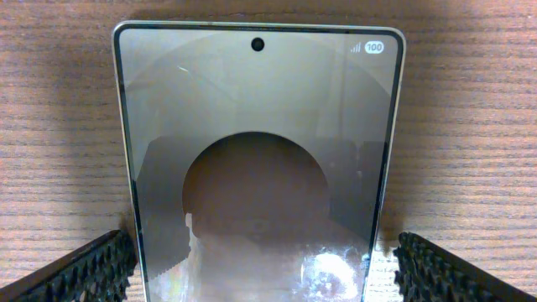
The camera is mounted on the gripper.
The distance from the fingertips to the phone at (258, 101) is 51 millimeters.
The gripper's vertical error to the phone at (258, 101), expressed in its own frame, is 51 millimeters up.
